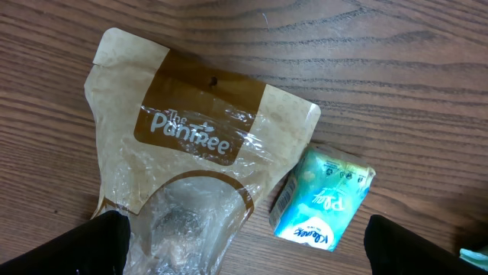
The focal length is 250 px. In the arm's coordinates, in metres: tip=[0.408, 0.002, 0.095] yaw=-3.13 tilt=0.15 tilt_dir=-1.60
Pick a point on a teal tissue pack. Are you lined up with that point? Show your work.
Teal tissue pack: pixel (331, 176)
Spot straight below the gripper: (242, 151)
Error right in the image ≈ 0.061 m
Error up in the image ≈ -0.015 m
Image right, in the arm's axes = (cos(yaw), sin(yaw)) = (cos(-3.13), sin(-3.13)) = (-1.000, -0.012)
Image up, in the arm's axes = (-sin(yaw), cos(yaw)) = (0.012, -1.000)
Move = error right · image right + error up · image up = 0.061 · (-1.000, -0.012) + (-0.015) · (0.012, -1.000) = (-0.061, 0.014) m
Goal = tip + move = (0.408, 0.002) + (-0.061, 0.014) = (0.347, 0.016) m
Length of the move = √((-0.061)² + 0.014²) = 0.063 m
Lined up (within 0.02 m)? 0.063 ≥ 0.02, so no
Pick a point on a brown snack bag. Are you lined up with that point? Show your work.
Brown snack bag: pixel (203, 131)
Spot straight below the gripper: (242, 151)
Error right in the image ≈ -0.027 m
Error up in the image ≈ 0.015 m
Image right, in the arm's axes = (cos(yaw), sin(yaw)) = (cos(-3.13), sin(-3.13)) = (-1.000, -0.012)
Image up, in the arm's axes = (-sin(yaw), cos(yaw)) = (0.012, -1.000)
Move = error right · image right + error up · image up = -0.027 · (-1.000, -0.012) + 0.015 · (0.012, -1.000) = (0.027, -0.015) m
Goal = tip + move = (0.408, 0.002) + (0.027, -0.015) = (0.435, -0.013) m
Length of the move = √(0.027² + (-0.015)²) = 0.031 m
Lined up (within 0.02 m)? 0.031 ≥ 0.02, so no
